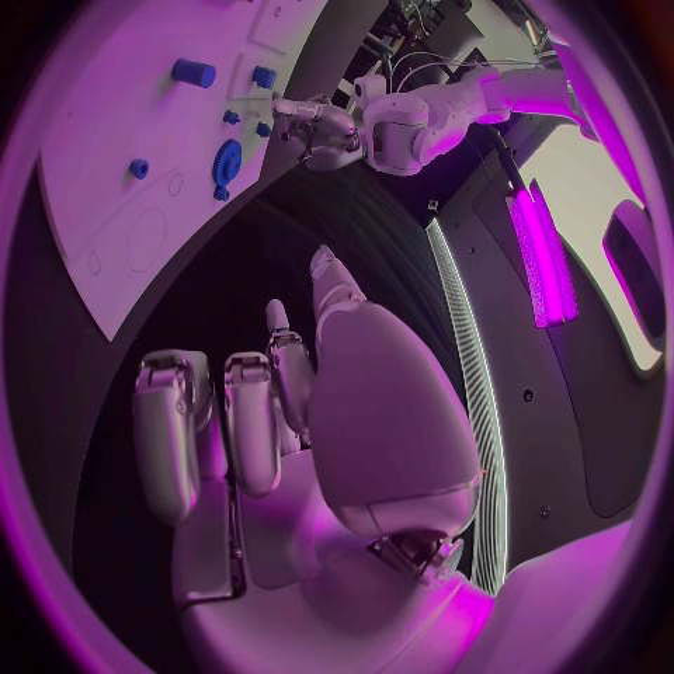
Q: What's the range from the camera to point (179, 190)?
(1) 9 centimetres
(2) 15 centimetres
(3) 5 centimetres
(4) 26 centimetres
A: (2) 15 centimetres
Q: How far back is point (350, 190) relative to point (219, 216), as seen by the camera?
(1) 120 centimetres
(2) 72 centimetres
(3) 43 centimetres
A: (1) 120 centimetres
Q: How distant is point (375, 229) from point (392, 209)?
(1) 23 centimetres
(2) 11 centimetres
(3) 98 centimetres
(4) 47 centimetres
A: (3) 98 centimetres
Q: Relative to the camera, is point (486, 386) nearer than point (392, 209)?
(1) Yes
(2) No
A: (1) Yes
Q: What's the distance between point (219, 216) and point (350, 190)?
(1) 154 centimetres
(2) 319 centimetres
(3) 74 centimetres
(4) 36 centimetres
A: (1) 154 centimetres
